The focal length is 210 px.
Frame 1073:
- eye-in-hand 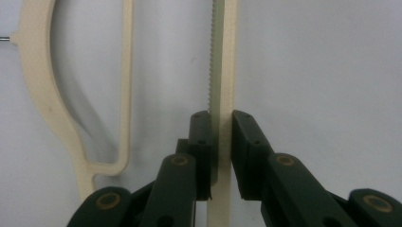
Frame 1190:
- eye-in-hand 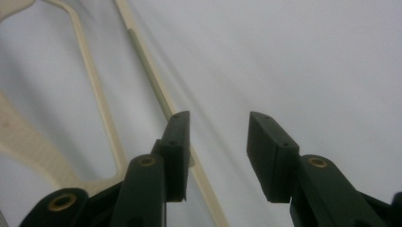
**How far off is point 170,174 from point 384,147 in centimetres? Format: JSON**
{"result_cm": 22.7}

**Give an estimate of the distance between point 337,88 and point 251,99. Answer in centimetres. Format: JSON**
{"result_cm": 9.2}

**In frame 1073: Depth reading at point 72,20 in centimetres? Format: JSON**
{"result_cm": 12.8}

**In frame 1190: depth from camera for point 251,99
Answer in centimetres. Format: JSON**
{"result_cm": 21.5}

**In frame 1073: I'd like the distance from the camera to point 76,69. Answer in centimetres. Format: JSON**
{"result_cm": 13.1}

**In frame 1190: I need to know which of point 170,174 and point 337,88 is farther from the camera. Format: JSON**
{"result": "point 337,88"}

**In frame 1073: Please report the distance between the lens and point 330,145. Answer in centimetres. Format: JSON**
{"result_cm": 13.0}

